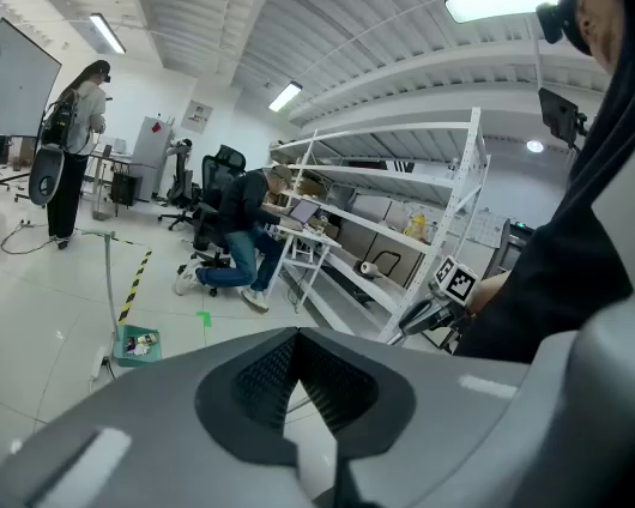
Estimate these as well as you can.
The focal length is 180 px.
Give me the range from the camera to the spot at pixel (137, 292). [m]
Approximately 0.91m.
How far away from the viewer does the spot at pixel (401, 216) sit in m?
2.94m, roughly.
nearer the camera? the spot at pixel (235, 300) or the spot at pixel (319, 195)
The nearer one is the spot at pixel (235, 300).
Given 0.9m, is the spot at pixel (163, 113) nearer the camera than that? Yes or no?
No
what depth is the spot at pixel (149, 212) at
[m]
It's roughly 2.12m from the lens.
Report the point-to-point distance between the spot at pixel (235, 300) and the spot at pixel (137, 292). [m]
About 0.78m apart.
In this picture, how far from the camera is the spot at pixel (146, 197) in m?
Estimated at 2.36m.
